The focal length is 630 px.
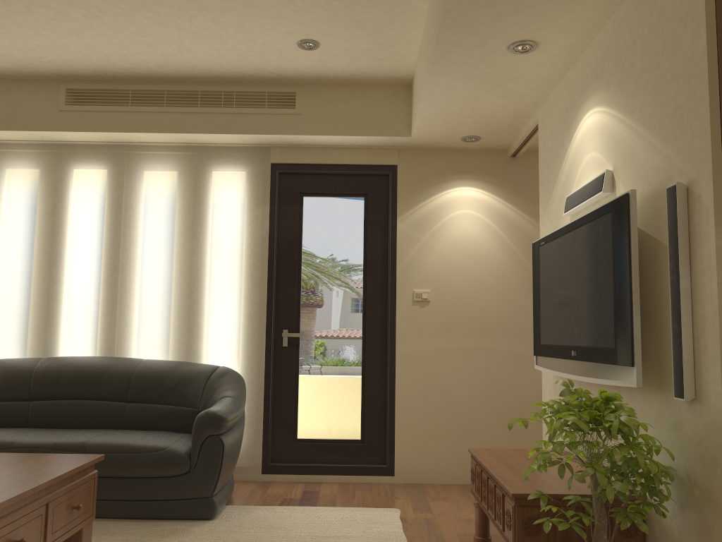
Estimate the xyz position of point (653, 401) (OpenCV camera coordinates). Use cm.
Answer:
(114, 51, 244)

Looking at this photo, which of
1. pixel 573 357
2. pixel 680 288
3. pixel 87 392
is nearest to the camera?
pixel 680 288

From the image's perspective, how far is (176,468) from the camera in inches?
146

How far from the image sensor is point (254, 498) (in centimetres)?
423

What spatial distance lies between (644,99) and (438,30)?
105 cm

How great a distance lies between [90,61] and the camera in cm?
440

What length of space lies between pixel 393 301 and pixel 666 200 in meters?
2.79

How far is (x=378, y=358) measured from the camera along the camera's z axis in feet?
15.9

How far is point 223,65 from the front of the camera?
445 cm

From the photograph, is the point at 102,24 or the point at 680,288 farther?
the point at 102,24

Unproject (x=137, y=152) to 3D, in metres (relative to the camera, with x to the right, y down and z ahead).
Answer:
(-1.78, -0.94, 4.98)

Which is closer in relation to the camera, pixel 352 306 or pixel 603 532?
pixel 603 532

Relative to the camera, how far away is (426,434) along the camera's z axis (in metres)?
4.78

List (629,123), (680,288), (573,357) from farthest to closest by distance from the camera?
(573,357)
(629,123)
(680,288)

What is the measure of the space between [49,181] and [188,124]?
1256 mm

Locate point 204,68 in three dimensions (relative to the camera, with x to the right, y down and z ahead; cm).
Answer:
(-113, -146, 449)

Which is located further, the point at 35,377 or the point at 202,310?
the point at 202,310

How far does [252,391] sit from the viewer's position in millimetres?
4790

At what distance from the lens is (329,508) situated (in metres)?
4.01

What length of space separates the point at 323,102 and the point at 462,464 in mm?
2937

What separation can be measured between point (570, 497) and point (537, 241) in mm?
1720

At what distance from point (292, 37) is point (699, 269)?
113 inches

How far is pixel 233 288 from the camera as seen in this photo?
4871 millimetres
